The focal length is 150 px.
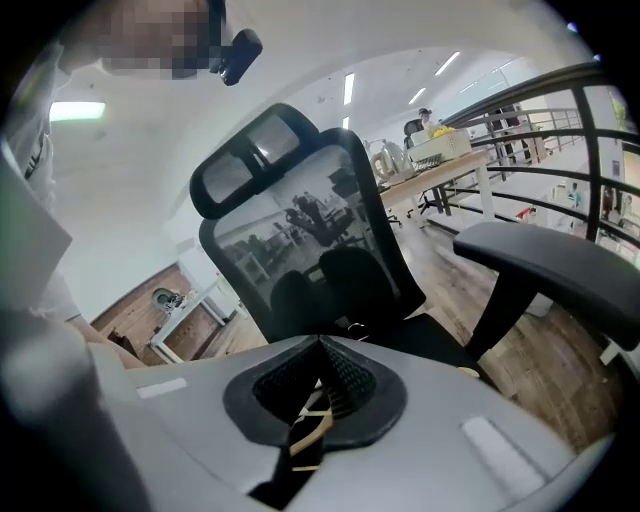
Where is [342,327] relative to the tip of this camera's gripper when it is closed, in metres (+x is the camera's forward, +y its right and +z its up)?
(0.317, 0.069, -0.143)

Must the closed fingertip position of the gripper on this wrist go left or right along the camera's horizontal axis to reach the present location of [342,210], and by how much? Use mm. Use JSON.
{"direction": "right", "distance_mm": 58}

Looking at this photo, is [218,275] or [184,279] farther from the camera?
[218,275]

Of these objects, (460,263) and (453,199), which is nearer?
(460,263)

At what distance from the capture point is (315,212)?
0.365 m

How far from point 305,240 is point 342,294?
16.9 centimetres

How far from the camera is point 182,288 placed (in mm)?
2013

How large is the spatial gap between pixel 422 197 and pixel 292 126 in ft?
8.524

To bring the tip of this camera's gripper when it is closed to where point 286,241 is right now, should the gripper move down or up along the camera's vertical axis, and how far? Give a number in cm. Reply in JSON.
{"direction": "up", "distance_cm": 10.3}

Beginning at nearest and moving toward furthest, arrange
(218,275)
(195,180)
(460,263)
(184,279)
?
1. (195,180)
2. (460,263)
3. (184,279)
4. (218,275)

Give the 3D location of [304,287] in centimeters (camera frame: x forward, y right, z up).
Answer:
(39.3, -4.5, -7.0)

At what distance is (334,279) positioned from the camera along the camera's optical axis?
1.255ft

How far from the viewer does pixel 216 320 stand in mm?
2313

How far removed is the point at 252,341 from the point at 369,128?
22.363ft

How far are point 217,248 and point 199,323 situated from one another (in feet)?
8.475

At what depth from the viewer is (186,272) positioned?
2.107 metres

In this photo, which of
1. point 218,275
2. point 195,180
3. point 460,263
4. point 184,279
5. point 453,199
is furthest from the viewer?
point 218,275

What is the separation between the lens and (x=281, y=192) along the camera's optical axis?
362mm

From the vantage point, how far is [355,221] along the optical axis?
357 mm

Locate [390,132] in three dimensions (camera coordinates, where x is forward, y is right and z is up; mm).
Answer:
(4273, 2529, 4718)

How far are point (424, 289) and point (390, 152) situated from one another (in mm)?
943

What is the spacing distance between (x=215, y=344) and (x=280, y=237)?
2576mm

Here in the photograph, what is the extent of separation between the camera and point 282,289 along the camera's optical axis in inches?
15.67

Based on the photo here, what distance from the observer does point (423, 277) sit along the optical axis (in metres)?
1.094

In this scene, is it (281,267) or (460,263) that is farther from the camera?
(460,263)

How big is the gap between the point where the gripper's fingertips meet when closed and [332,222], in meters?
0.299

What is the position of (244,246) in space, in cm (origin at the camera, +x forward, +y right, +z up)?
(39.0, -21.2, 4.0)
